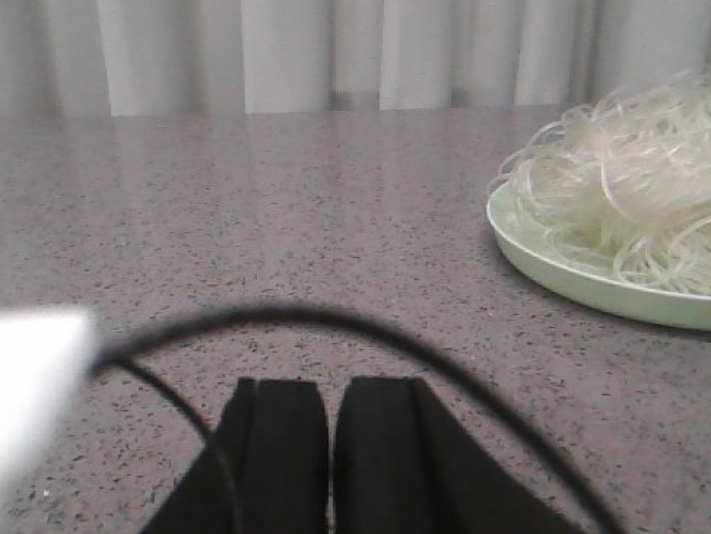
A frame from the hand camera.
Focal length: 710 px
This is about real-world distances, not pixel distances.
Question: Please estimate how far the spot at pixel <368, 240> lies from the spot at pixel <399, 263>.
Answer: roughly 3.6cm

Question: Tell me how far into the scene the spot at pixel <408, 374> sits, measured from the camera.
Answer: roughly 27.6cm

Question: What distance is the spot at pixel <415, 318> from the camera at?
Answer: roughly 31.6cm

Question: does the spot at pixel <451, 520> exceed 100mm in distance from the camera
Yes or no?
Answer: no

